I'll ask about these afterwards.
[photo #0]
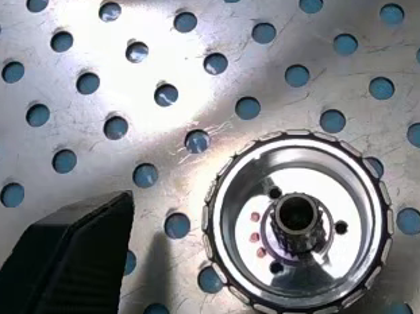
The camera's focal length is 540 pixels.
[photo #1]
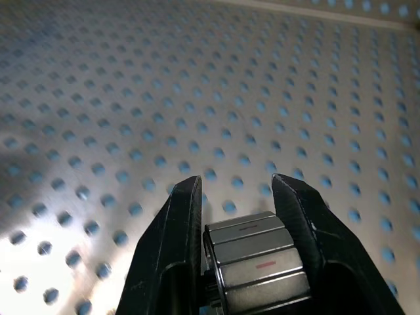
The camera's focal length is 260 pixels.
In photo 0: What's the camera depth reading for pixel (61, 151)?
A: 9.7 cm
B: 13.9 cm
B
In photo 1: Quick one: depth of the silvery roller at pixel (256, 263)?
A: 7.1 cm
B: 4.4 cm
A
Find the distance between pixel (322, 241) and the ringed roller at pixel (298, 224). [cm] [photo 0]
0.6 cm.
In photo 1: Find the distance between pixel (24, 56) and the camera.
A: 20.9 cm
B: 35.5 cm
A
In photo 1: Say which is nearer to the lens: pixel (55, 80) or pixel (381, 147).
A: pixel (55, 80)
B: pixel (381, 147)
B
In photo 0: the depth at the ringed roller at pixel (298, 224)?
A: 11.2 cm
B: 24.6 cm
A
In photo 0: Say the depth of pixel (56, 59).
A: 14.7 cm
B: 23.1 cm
A
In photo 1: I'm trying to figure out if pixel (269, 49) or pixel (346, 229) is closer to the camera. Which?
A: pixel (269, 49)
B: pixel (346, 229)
B
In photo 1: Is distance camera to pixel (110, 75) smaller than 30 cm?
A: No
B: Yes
B
